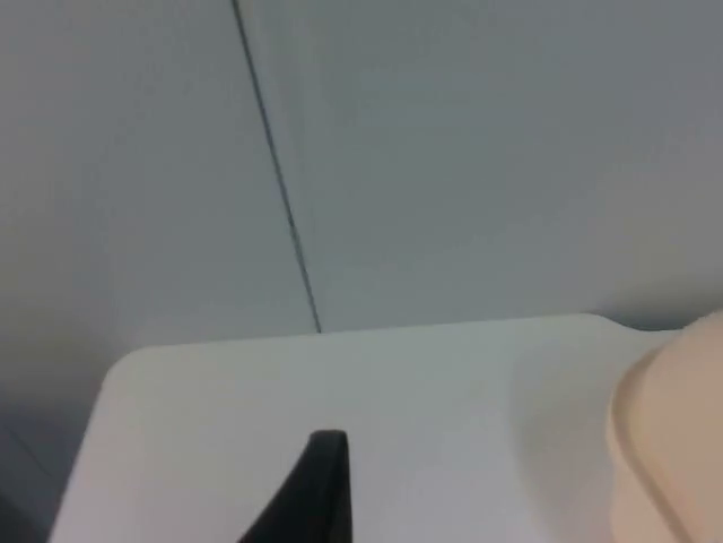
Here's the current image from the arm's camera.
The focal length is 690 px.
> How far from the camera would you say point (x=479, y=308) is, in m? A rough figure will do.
0.67 m
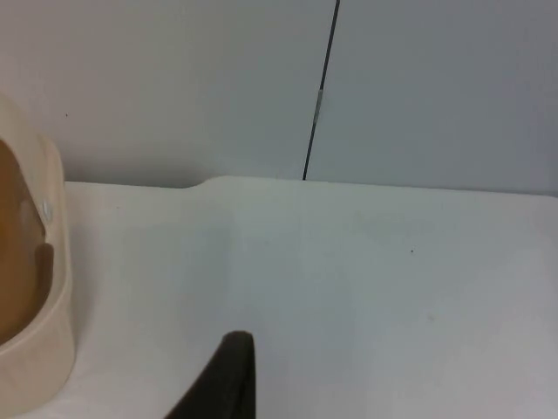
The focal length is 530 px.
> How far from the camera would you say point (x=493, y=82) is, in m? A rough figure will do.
0.60 m
